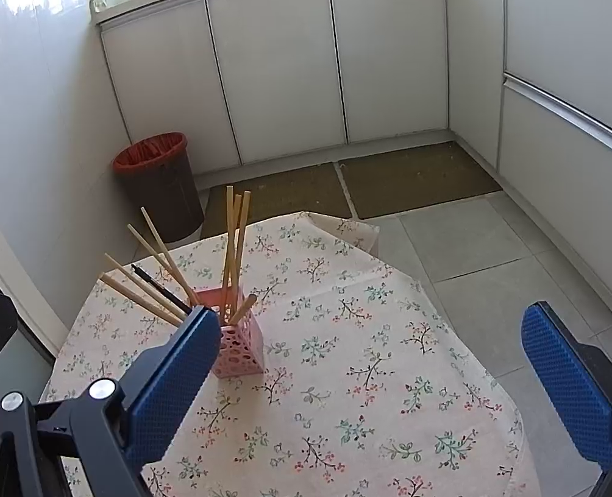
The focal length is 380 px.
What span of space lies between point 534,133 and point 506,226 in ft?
0.989

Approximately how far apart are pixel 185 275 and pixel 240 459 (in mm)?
358

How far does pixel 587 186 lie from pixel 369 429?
66.7 cm

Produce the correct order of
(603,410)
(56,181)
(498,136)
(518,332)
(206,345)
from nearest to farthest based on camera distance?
(603,410) → (206,345) → (518,332) → (56,181) → (498,136)

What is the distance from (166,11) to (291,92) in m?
0.532

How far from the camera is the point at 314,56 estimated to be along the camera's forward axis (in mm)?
1145

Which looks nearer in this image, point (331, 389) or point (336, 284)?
point (331, 389)

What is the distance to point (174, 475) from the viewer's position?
1.250ft

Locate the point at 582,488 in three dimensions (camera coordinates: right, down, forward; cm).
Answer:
(44.4, 44.8, 42.1)

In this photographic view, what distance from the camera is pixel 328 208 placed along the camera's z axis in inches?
47.76

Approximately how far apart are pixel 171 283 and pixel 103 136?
0.734m

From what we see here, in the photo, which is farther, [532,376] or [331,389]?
[532,376]

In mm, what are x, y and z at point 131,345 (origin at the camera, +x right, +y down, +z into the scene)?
(-289, 161, 557)

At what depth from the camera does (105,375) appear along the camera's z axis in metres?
0.514

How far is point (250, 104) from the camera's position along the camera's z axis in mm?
1238

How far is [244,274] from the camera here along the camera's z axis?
0.633 meters

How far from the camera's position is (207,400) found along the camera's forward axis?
0.463 m

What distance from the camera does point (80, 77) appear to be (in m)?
0.916

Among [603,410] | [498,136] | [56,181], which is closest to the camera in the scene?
[603,410]

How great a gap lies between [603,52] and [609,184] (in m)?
0.267

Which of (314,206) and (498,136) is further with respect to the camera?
(314,206)

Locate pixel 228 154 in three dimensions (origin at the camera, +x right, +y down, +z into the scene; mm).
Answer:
(-297, -341, 1355)

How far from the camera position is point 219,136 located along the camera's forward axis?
1303 millimetres
